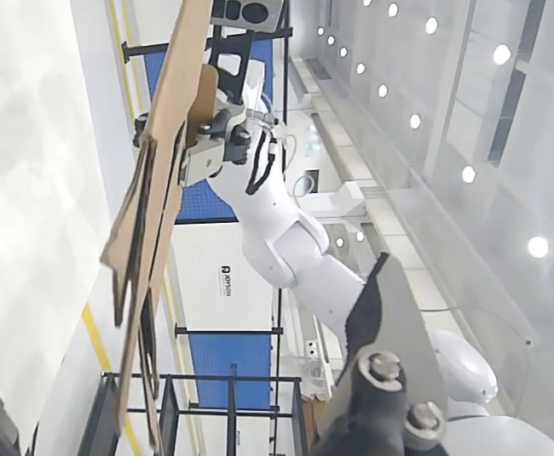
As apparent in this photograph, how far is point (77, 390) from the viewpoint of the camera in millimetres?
1748

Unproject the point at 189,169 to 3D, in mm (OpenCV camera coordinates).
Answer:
(-52, -35, 244)

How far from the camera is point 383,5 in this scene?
253.36 inches

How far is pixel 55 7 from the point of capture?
46.9 cm

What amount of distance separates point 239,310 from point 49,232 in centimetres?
373.0

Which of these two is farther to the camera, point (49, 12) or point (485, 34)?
point (485, 34)

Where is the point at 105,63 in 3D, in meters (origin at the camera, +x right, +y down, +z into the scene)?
(-1.079, -1.074, 2.459)

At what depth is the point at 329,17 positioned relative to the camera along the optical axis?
696.9cm

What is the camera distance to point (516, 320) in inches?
190.20

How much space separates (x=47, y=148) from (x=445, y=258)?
18.855ft

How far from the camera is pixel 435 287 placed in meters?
5.786

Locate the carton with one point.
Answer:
(155, 163)

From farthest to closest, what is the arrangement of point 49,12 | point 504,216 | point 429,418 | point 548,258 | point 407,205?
point 407,205 → point 504,216 → point 548,258 → point 49,12 → point 429,418

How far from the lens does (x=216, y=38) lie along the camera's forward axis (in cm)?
33.7

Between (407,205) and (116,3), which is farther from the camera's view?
(407,205)

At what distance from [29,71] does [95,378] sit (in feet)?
6.482

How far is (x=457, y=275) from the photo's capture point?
18.100ft

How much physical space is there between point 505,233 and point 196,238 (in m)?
3.303
